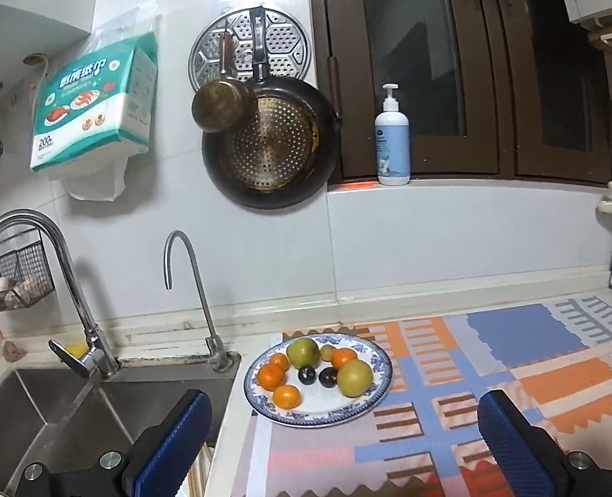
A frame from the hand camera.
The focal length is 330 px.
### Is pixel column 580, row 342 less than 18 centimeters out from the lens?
No.

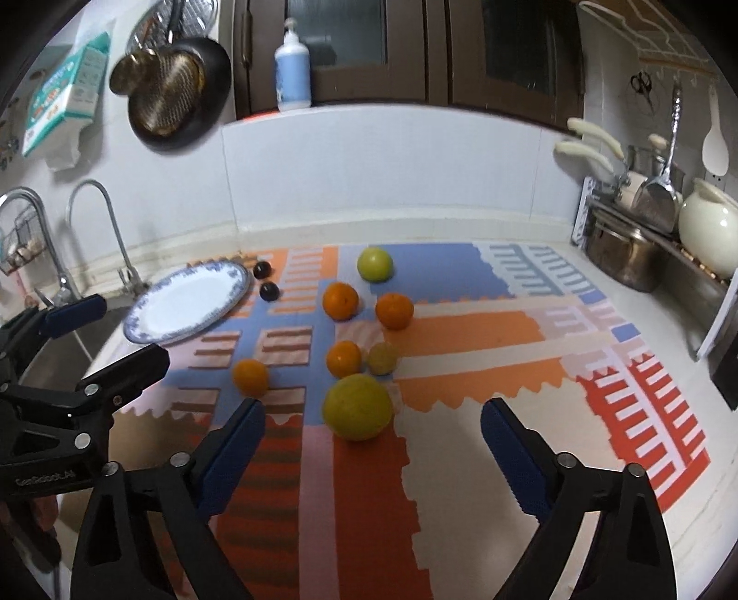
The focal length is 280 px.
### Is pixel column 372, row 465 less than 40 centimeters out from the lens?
Yes.

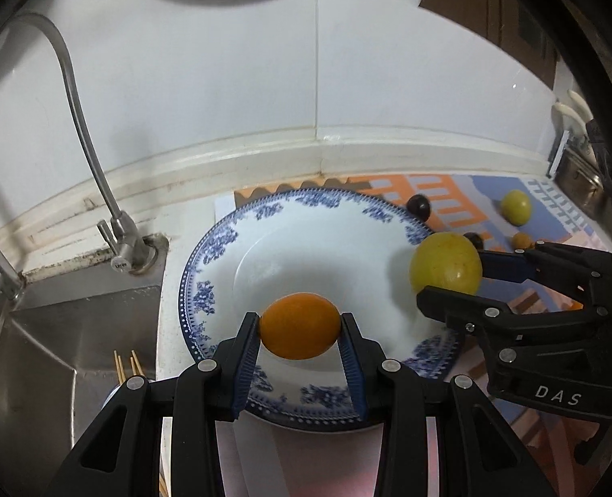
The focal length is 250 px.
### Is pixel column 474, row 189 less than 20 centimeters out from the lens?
No.

